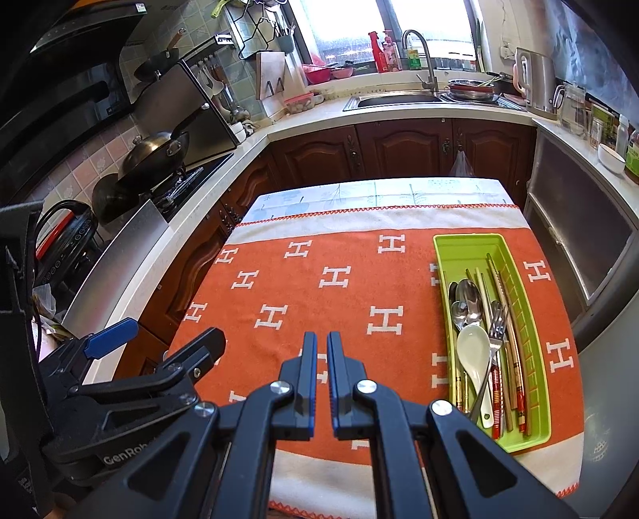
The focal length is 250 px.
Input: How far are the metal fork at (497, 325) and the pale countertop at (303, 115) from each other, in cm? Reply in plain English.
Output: The pale countertop at (303, 115) lies at a distance from the metal fork at (497, 325) of about 107.2 cm.
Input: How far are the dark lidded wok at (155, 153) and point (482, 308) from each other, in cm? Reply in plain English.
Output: Point (482, 308) lies at a distance from the dark lidded wok at (155, 153) of about 83.9 cm.
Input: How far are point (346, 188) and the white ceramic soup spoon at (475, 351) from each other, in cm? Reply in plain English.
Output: The white ceramic soup spoon at (475, 351) lies at a distance from point (346, 188) of about 47.4 cm.
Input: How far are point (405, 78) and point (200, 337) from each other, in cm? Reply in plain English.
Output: Point (200, 337) lies at a distance from point (405, 78) of about 144.9 cm.
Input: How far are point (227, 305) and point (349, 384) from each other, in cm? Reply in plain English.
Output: Point (349, 384) lies at a distance from point (227, 305) of about 37.8 cm.
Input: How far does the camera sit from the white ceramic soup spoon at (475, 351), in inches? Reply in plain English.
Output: From the viewpoint of this photo, the white ceramic soup spoon at (475, 351) is 9.0 in away.
